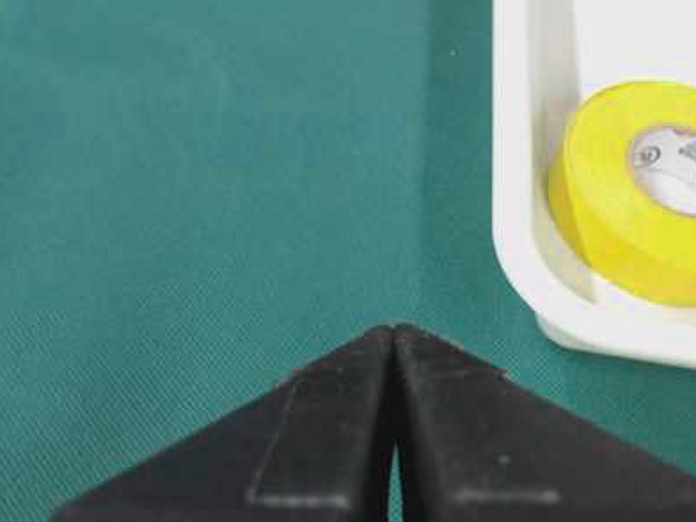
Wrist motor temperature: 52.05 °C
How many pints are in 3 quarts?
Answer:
6 pints
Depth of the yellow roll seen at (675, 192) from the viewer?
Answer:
about 13.3in
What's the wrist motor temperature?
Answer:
52.05 °C
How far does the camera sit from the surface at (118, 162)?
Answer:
about 13.1in
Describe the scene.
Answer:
A white container with rounded corners sits on a dark green cloth, with a roll of yellow tape inside it. Two dark gripper fingers reach in from the bottom of the view, and the rest of the cloth is bare.
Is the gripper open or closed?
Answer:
Closed
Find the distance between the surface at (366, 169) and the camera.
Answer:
about 13.8in
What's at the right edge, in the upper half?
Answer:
A roll of yellow tape
